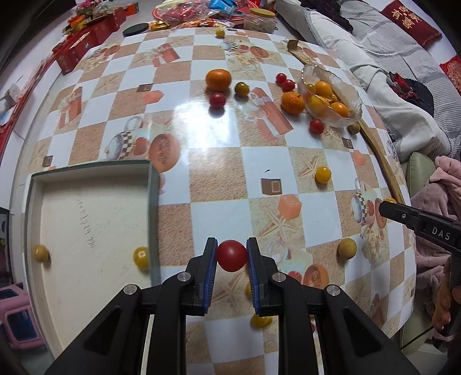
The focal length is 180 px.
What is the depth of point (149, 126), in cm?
20.4
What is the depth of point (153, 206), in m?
0.162
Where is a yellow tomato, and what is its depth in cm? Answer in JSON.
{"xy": [323, 175], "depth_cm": 20.5}
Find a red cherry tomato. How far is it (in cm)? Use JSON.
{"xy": [231, 256], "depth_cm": 10.8}
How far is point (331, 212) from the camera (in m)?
0.210
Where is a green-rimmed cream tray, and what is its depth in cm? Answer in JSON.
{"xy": [86, 208], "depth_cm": 16.1}
